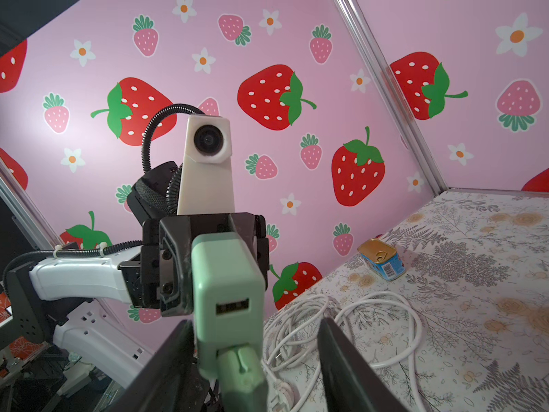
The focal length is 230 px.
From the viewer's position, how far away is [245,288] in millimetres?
84

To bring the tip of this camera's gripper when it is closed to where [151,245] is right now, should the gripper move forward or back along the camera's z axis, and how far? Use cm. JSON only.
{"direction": "forward", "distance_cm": 8.0}

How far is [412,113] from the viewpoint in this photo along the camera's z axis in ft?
2.269

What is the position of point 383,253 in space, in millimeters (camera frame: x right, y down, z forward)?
(235, 97, 528)

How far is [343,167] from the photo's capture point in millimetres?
714

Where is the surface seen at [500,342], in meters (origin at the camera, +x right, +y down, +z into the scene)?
(0.291, 0.165, 0.328)

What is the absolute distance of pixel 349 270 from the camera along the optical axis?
632mm

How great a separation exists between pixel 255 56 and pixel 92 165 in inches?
21.10

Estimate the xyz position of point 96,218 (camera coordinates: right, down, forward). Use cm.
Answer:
(-50.7, 3.3, 61.8)

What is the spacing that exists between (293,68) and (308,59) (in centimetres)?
5.1

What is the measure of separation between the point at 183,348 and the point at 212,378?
18 millimetres

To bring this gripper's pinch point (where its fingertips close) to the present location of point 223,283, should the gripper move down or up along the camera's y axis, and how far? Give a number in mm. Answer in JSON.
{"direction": "up", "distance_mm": 23}

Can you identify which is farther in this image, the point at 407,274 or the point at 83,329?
the point at 407,274

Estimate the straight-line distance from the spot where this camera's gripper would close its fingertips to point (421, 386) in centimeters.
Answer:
35.8

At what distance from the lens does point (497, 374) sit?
30.2 cm

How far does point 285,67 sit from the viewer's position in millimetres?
654

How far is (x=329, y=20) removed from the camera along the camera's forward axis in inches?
25.95

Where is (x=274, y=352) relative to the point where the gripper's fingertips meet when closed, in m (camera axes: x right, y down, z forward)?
(0.007, 0.240, 0.399)

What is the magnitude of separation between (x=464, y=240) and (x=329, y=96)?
46.6cm

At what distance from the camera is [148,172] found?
236 mm

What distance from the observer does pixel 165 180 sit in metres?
0.241

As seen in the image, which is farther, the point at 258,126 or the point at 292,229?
the point at 292,229

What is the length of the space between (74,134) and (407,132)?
943 millimetres

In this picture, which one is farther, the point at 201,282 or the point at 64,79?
the point at 64,79

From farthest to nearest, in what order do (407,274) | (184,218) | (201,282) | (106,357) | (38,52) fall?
(38,52), (407,274), (106,357), (184,218), (201,282)

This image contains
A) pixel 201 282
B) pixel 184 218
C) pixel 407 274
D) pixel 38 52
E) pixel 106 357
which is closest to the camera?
pixel 201 282

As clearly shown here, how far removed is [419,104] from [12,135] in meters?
1.105
